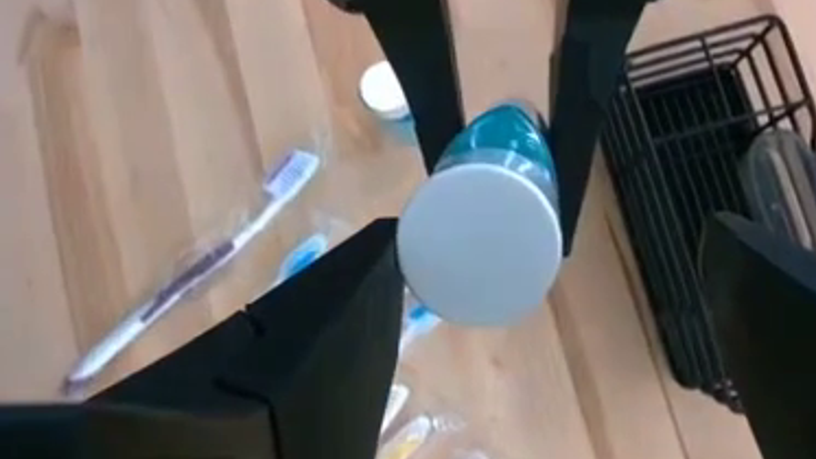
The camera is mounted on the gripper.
How far forward, along the gripper's axis, is the toothbrush seen at (287, 180) from the tips of the jaws, in cm?
26.2 centimeters

For alignment with the white cap seen at (482, 228), would you move the gripper left or right?
left

Is the toothbrush seen at (287, 180) leftwards compared to the claw?
yes

